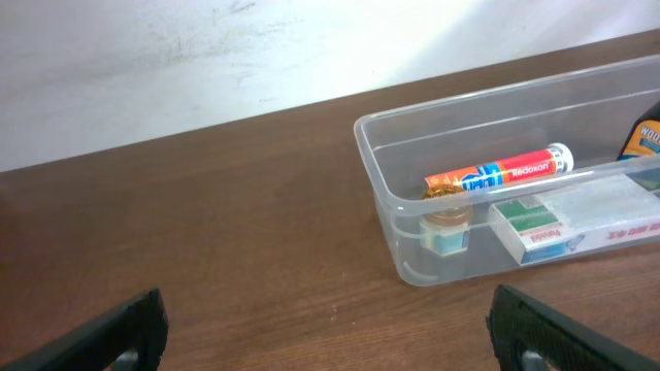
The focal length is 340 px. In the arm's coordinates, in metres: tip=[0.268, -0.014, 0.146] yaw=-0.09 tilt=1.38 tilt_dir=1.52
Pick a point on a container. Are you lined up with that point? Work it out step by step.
Container: at (579, 108)
Going straight down, the gripper lands: below the image
Error right in the image ≈ 0.229 m
Error up in the image ≈ 0.250 m
Image right, in the arm's axes = (cos(yaw), sin(yaw)) = (cos(-0.09), sin(-0.09)) = (0.996, -0.090)
Image up, in the arm's axes = (-sin(yaw), cos(yaw)) = (0.090, 0.996)
Move = error right * image right + error up * image up = 0.229 * (0.996, -0.090) + 0.250 * (0.090, 0.996) = (0.251, 0.228) m
Target = tip + move = (0.268, -0.014) + (0.251, 0.228) = (0.519, 0.214) m
Length of the move = sqrt(0.251^2 + 0.228^2) = 0.339 m
Lined up (within 0.02 m)? 0.339 >= 0.02, so no
